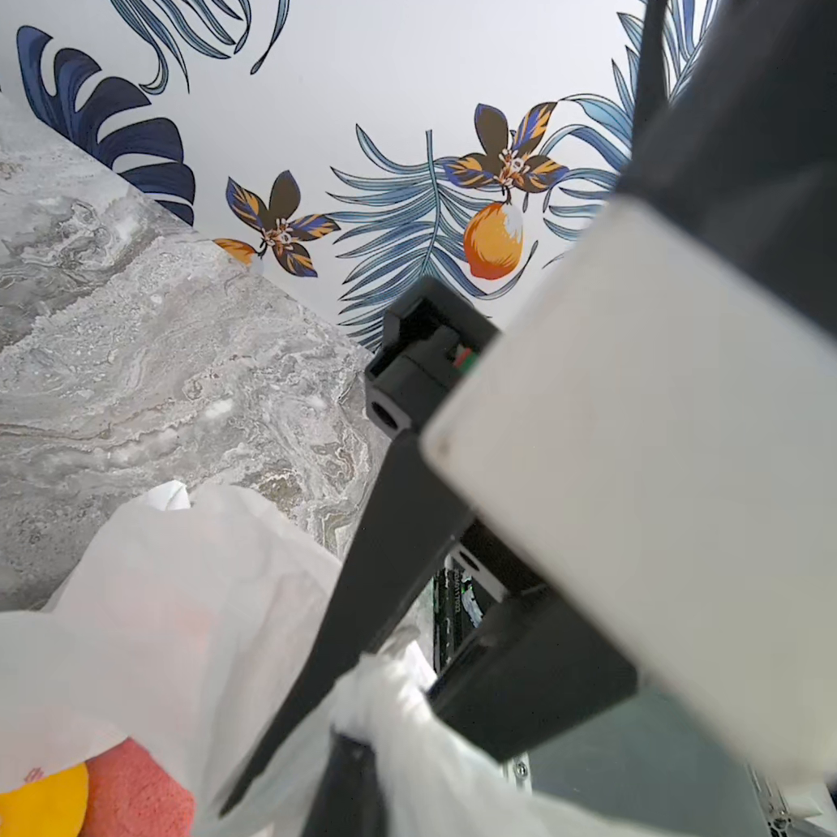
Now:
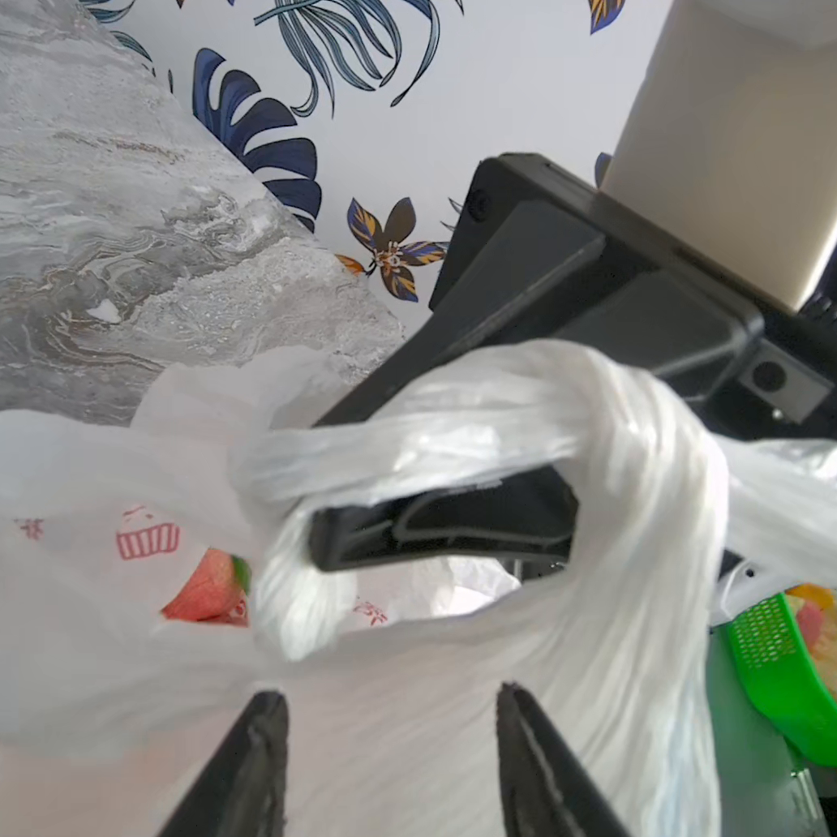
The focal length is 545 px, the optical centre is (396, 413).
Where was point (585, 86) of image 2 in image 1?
[454, 33]
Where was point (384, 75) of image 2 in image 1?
[237, 40]
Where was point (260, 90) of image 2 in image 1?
[101, 69]
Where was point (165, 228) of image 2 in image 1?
[11, 260]
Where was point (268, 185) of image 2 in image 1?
[129, 176]
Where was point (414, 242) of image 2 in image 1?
[302, 216]
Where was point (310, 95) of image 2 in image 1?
[158, 69]
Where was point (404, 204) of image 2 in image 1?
[285, 178]
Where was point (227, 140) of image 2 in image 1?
[73, 131]
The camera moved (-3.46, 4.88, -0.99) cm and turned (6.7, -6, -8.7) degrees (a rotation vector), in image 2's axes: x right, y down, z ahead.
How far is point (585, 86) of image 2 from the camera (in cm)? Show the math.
Same point in image 1: (454, 33)
Lens distortion: small, but non-square pixels can throw off triangulation
Depth ≈ 53.2 cm
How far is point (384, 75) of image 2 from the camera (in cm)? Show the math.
Same point in image 1: (237, 40)
Lens distortion: small, but non-square pixels can throw off triangulation
Depth ≈ 57.3 cm
